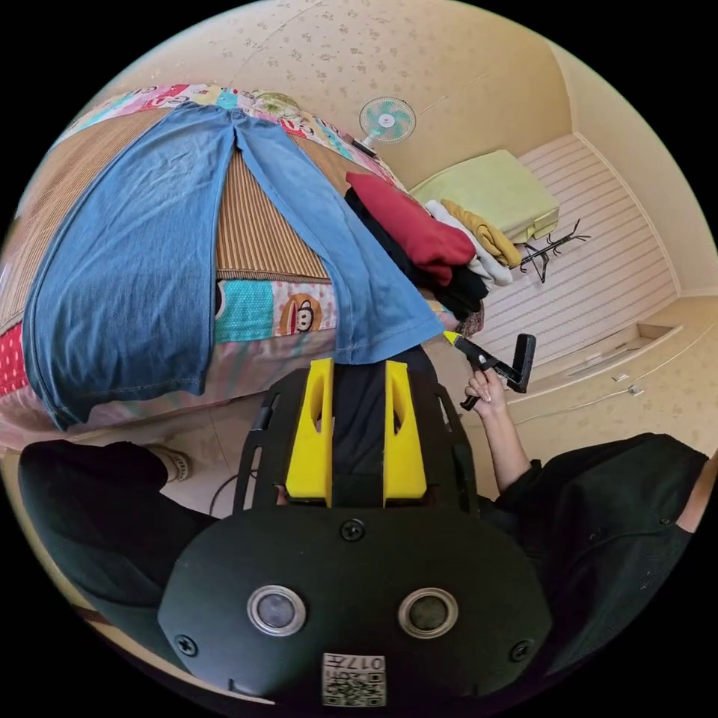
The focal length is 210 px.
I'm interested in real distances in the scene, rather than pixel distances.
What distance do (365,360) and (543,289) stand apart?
209.5 cm

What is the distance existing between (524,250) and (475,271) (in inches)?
64.28

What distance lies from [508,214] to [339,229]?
5.952 feet

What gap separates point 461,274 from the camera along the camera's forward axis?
0.50m

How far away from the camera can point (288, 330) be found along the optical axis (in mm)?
252

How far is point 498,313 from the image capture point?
183.8cm

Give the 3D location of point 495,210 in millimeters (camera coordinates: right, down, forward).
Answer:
(1090, -1275, 1247)

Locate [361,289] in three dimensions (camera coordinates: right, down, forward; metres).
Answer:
(-0.002, -0.117, 0.311)

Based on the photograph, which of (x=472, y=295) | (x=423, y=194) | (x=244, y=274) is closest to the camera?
(x=244, y=274)

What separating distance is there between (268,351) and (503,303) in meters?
2.22

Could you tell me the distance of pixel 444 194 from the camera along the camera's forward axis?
4.698 feet

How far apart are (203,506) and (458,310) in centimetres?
99.8

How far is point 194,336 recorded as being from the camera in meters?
0.17

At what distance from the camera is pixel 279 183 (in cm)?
28.2

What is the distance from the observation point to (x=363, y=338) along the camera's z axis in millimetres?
344

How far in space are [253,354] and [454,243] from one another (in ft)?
1.53

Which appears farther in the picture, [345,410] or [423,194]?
[423,194]

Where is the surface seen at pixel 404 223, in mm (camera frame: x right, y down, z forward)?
(88, -303, 385)

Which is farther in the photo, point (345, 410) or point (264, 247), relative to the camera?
point (345, 410)

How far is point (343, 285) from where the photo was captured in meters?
0.29

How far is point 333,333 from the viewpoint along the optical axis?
12.46 inches

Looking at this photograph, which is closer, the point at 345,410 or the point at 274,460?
the point at 274,460

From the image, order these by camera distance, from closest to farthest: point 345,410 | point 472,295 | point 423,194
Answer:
point 345,410
point 472,295
point 423,194
